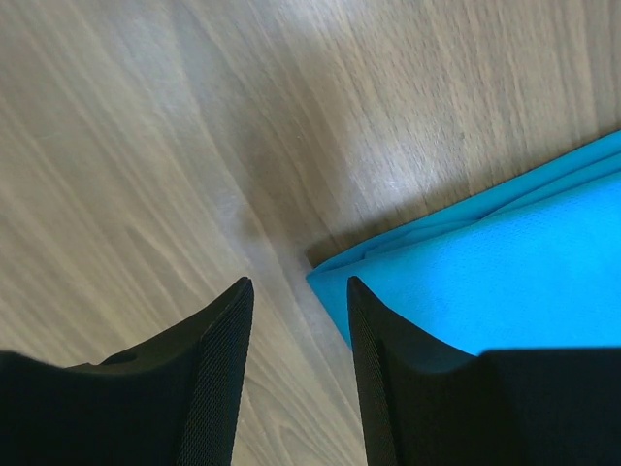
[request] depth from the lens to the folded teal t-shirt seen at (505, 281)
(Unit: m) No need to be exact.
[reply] 0.16 m.
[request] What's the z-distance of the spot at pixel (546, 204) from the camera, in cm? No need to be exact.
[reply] 15 cm.
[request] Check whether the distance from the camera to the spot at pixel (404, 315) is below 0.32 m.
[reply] Yes.
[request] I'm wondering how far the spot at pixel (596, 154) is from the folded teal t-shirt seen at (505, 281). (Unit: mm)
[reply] 63 mm.
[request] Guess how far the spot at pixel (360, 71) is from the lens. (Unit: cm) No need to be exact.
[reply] 15 cm.
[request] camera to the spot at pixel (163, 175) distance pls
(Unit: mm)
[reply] 162 mm.
